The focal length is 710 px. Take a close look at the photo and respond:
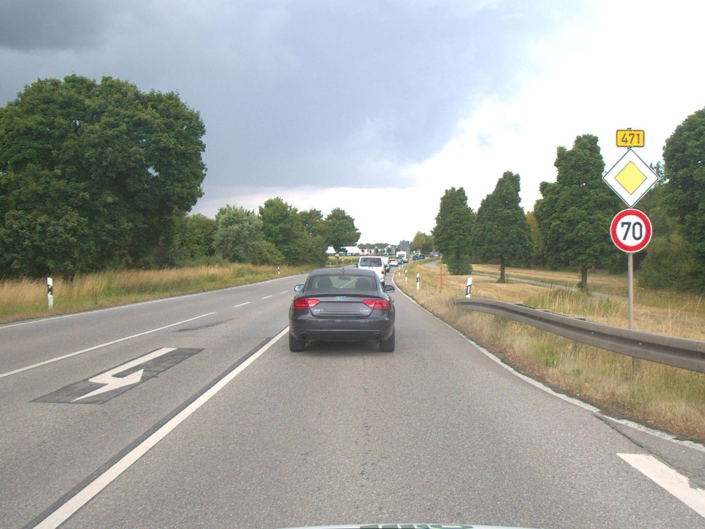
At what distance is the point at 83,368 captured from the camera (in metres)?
10.3

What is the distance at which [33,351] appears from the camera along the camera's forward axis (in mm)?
12097

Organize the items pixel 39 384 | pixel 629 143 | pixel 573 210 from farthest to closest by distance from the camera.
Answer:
pixel 573 210
pixel 629 143
pixel 39 384

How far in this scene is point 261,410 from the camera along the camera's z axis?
7485mm

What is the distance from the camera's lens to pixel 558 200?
1872 inches

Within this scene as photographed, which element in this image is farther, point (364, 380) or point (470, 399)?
point (364, 380)

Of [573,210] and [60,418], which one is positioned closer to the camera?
[60,418]

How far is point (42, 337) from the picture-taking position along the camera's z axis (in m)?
14.4

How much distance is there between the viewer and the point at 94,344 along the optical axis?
13.2 m

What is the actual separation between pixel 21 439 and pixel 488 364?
661cm

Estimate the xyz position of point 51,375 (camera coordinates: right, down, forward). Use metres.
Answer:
(-4.06, 1.43, 9.78)

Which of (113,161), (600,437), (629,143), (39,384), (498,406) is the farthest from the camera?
(113,161)

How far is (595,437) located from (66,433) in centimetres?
473

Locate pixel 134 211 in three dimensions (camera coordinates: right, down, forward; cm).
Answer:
(-1084, -250, 3582)

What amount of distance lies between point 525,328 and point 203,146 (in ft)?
90.3

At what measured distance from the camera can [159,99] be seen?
36251mm

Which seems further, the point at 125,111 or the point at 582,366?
the point at 125,111

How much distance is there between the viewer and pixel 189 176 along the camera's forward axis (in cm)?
3636

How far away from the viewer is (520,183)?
68391 millimetres

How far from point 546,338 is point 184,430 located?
295 inches

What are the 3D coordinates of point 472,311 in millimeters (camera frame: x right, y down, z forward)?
(3080, 1144, 18120)

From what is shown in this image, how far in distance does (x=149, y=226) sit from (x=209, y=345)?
32525mm

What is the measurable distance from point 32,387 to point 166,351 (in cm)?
361
